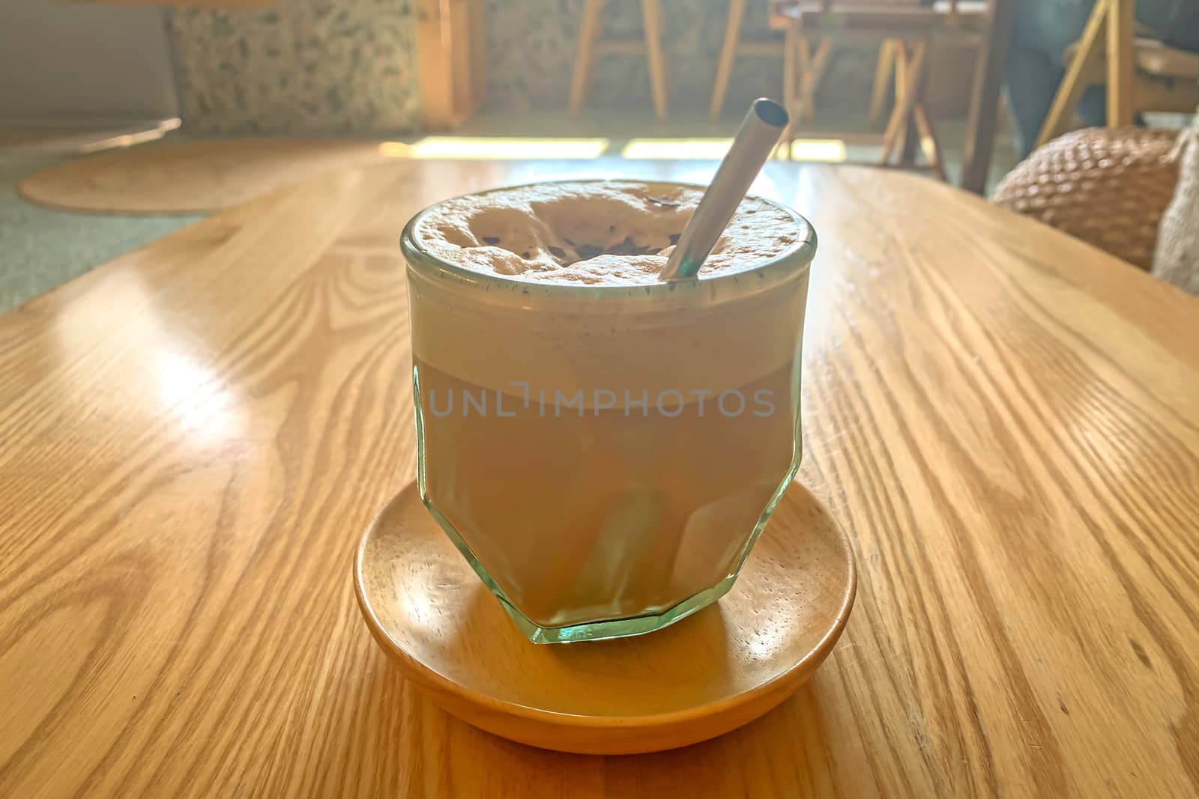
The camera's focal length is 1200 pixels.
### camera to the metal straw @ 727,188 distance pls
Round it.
0.26 m.

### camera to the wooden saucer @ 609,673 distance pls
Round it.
0.29 m.

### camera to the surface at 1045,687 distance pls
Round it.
0.30 m.

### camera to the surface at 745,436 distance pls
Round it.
0.30 m.

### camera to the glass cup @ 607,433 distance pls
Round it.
0.28 m.

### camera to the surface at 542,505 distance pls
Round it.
0.29 m.

